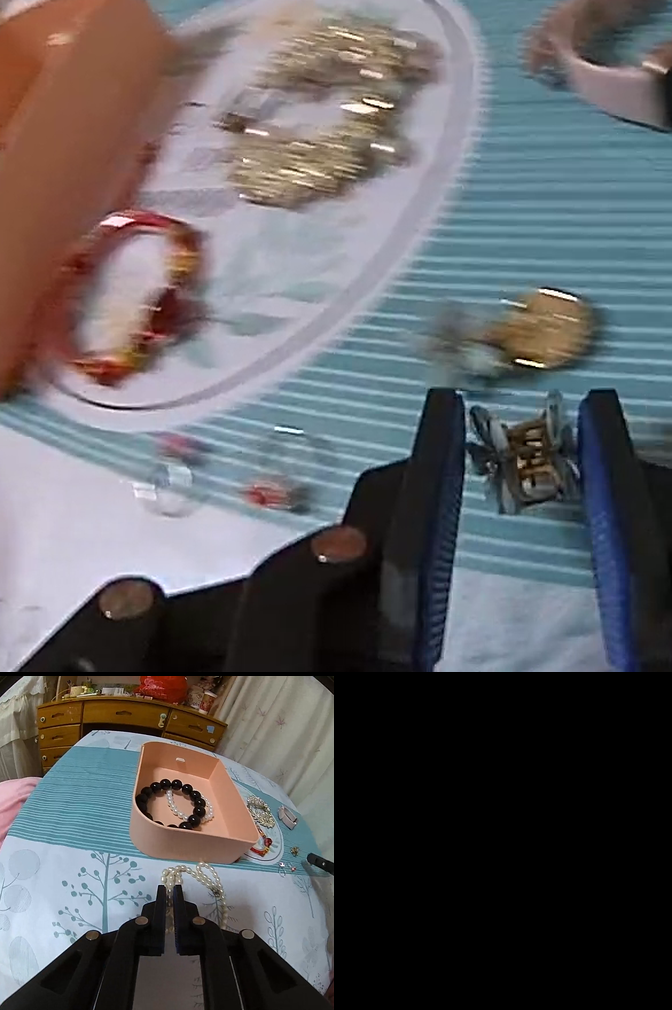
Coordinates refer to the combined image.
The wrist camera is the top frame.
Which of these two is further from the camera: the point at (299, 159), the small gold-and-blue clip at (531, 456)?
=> the point at (299, 159)
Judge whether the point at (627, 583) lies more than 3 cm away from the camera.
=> yes
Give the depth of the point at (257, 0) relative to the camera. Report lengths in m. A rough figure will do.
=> 0.29 m
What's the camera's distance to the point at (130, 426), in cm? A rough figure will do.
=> 20 cm
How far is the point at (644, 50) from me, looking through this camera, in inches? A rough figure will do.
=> 7 in
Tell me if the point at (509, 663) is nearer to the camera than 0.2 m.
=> yes
